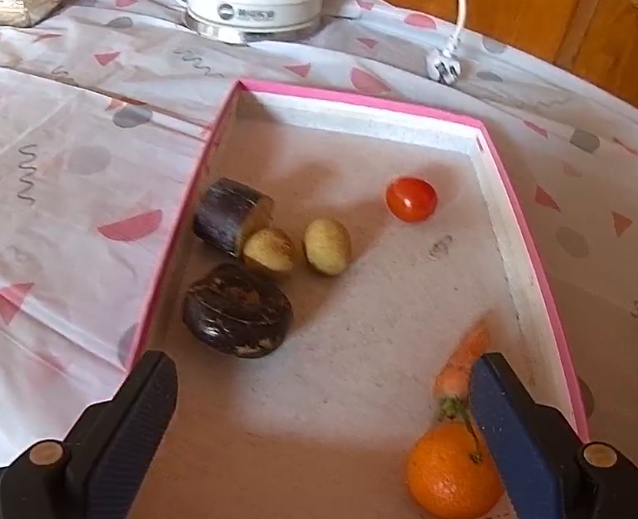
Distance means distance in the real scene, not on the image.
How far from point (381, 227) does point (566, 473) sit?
0.22m

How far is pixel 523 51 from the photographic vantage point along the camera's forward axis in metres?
0.49

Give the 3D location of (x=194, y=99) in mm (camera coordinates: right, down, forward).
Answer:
(-99, -125, 349)

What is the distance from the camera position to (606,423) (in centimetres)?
21.4

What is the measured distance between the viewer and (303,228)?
10.54 inches

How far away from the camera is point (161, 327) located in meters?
0.20

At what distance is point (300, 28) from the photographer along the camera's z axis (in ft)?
1.48

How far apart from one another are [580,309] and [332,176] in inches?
7.22

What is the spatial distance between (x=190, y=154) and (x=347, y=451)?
21.5 cm

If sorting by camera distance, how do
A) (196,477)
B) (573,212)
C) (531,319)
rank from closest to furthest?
(196,477), (531,319), (573,212)

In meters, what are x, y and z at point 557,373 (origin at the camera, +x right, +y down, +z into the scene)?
(0.113, 0.056, 0.201)

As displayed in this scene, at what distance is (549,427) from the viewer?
8.4 centimetres

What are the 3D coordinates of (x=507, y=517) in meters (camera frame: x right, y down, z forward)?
(0.081, 0.113, 0.172)

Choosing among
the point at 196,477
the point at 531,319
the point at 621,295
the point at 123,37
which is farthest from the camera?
the point at 123,37

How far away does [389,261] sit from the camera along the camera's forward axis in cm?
26.2

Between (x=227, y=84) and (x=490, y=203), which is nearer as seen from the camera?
(x=490, y=203)

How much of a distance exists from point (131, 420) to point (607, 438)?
23.6cm

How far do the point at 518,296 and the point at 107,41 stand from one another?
16.83 inches

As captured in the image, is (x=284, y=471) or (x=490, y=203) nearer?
(x=284, y=471)

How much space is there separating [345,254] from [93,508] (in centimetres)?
18.6

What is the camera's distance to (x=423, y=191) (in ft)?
0.90

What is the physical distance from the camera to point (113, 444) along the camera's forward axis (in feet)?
0.26

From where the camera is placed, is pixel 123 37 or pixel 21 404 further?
pixel 123 37
